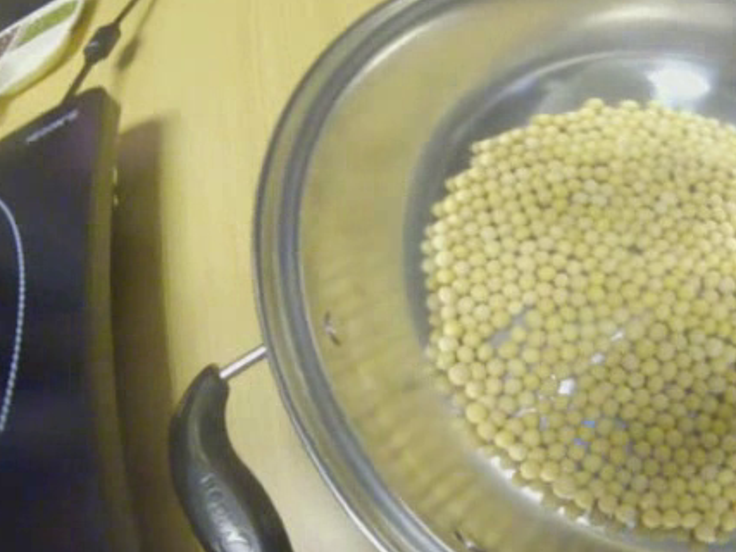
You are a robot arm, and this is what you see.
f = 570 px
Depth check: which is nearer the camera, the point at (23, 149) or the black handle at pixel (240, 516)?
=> The black handle at pixel (240, 516).
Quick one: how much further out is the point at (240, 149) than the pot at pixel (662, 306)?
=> 91 mm.
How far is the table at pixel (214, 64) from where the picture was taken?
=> 315 mm.
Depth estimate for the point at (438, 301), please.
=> 200 mm.
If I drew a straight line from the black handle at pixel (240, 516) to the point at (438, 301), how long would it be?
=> 112 mm.
